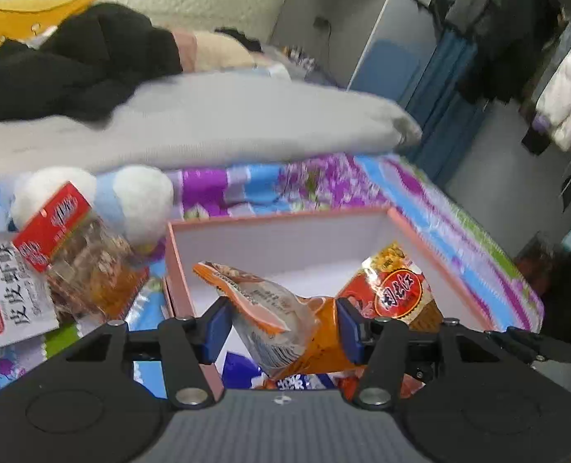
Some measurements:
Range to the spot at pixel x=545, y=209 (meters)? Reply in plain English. The distance from the camera to the spot at pixel x=545, y=209 is 1.650m.
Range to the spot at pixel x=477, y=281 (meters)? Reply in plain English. The distance from the camera to the spot at pixel x=477, y=281 is 0.581m.
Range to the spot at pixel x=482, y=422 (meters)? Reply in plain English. The distance from the camera to the spot at pixel x=482, y=422 is 0.045m.
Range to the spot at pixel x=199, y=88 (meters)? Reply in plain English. The distance from the camera to the spot at pixel x=199, y=88 is 0.728m.
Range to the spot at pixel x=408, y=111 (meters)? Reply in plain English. The distance from the camera to the spot at pixel x=408, y=111 is 2.316m.
